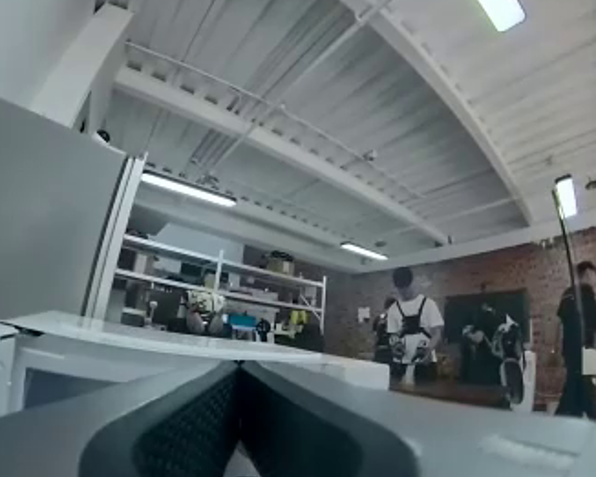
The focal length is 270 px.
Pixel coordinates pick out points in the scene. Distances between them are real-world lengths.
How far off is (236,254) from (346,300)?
1.92m

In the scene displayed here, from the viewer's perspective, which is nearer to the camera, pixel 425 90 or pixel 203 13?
pixel 203 13

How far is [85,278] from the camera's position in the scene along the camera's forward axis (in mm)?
558

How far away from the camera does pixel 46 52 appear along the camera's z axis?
0.84 meters

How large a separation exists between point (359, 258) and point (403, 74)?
310.9cm

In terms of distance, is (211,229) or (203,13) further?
(211,229)

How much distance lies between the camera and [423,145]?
2.70 metres

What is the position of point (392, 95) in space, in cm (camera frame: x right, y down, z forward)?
(82.0, -118.9, 216.5)

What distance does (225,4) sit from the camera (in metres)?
1.47

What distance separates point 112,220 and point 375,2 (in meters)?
1.73

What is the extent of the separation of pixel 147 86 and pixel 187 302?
1866mm

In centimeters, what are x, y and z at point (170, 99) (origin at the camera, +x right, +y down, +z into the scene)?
(-107.2, -122.1, 207.0)

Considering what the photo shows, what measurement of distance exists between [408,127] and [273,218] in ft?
7.46

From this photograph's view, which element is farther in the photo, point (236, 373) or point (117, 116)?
point (117, 116)

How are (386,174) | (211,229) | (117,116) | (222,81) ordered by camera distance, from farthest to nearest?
(211,229) → (386,174) → (117,116) → (222,81)

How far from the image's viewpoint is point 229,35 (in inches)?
66.72

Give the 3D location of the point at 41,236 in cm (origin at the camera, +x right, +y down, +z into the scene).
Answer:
(-60.4, -0.2, 48.7)

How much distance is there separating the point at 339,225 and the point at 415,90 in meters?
2.59

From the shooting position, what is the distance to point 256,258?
4270 mm

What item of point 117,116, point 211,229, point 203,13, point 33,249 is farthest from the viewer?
point 211,229

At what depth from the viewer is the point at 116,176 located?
2.156 feet

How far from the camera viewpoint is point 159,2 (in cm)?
138.8

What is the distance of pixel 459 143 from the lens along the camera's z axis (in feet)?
8.53
